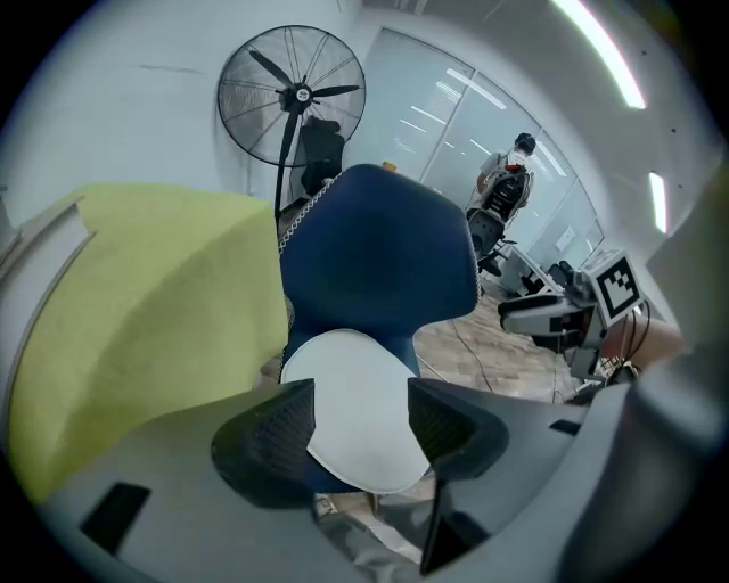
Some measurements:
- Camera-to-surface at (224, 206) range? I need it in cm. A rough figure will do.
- 13 cm.
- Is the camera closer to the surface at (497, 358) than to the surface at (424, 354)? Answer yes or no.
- No.
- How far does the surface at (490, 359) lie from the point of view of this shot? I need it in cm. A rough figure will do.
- 126 cm.
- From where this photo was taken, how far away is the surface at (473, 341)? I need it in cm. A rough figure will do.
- 135 cm.
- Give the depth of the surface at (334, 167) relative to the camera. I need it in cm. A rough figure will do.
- 159 cm.
